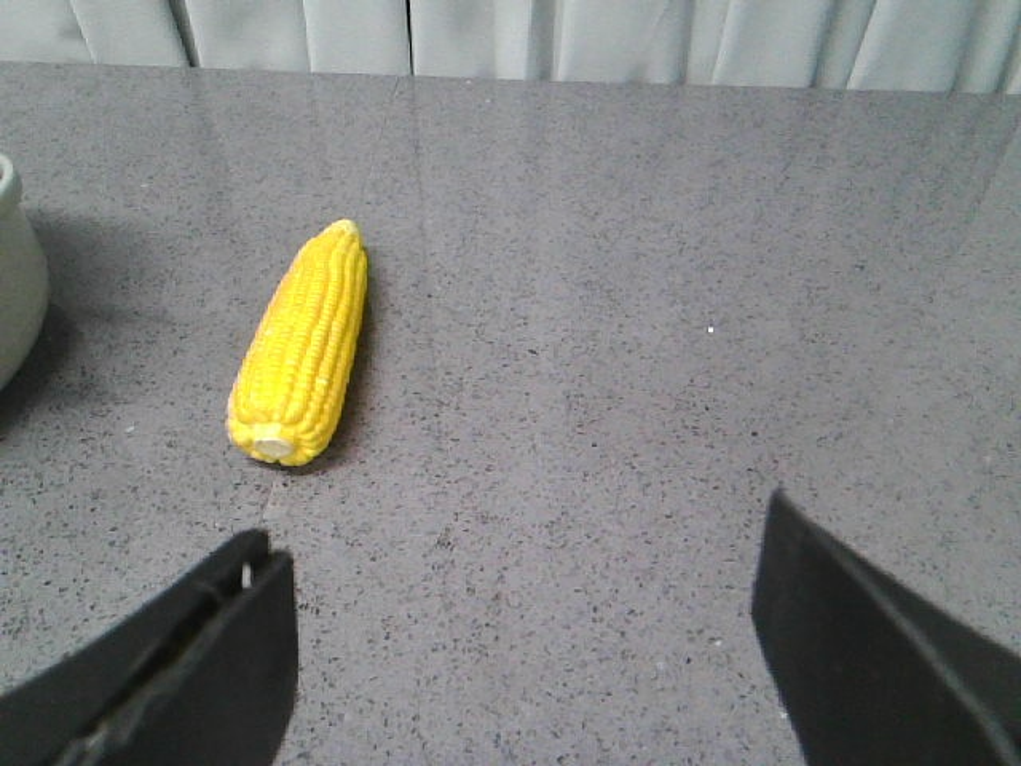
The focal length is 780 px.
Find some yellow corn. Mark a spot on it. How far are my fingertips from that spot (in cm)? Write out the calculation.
Where the fingertips would meet: at (525, 579), depth ≈ 11.7 cm
Yellow corn: at (284, 402), depth ≈ 35.5 cm
Forward = object depth - fingertip depth = 35.5 - 11.7 = 23.8 cm
Right of the fingertips ≈ -10.3 cm
Down from the fingertips ≈ -1.5 cm
Straight-line distance = √(forward² + right² + down²) = √(23.8² + (-10.3)² + (-1.5)²) = 26.0 cm
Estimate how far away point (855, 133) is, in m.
0.643
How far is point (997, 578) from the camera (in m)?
0.346
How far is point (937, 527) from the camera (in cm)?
36.5
